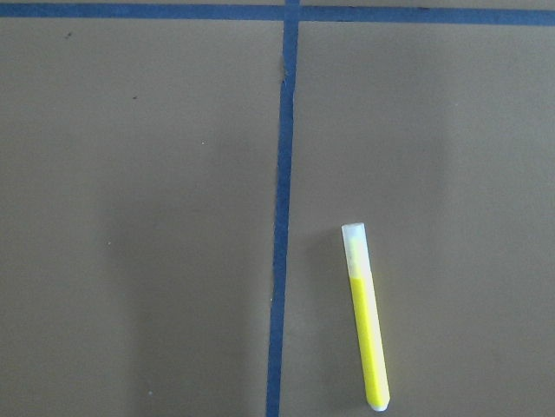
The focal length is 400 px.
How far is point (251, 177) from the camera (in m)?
0.285
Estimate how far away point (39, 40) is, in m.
0.287
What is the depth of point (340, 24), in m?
0.274
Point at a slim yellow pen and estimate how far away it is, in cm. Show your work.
Location: (370, 347)
Endpoints: (355, 319), (378, 315)
Span in the image = √((378 − 355)² + (319 − 315)²) = 23 px
Physical span ≈ 1.6 cm
Depth = focal length × physical span / span in the image = 400 × 1.6 / 23 = 27.8 cm
